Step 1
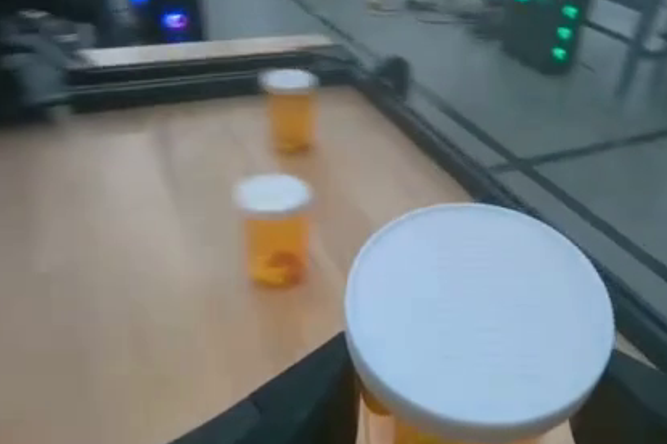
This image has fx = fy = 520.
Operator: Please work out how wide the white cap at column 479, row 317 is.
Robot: About 0.043 m.
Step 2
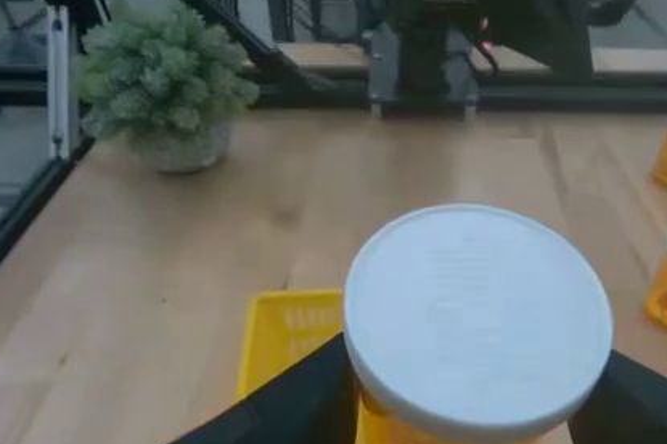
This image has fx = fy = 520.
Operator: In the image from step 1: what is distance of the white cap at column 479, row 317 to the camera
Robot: About 0.083 m.
